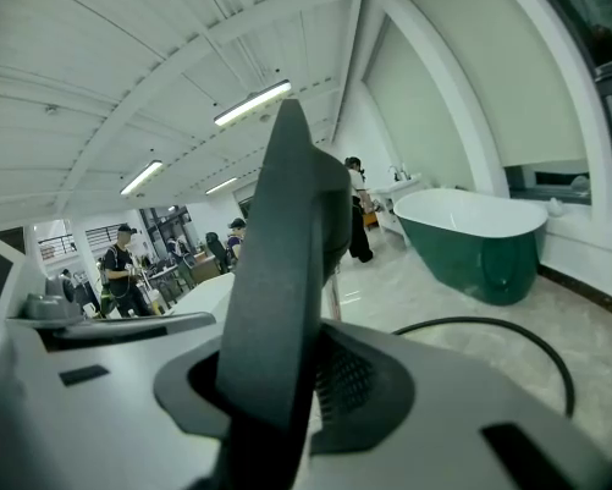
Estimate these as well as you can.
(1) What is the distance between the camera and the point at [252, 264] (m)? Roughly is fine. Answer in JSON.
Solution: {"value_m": 0.07}
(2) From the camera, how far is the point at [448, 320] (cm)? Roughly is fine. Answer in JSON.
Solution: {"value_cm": 100}
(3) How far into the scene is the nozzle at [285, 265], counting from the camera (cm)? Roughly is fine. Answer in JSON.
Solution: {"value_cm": 6}
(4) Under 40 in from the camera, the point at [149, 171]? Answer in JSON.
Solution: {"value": false}
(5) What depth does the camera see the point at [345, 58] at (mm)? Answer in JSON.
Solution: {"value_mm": 1870}
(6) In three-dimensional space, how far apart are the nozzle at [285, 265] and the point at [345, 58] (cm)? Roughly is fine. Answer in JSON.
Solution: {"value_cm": 328}
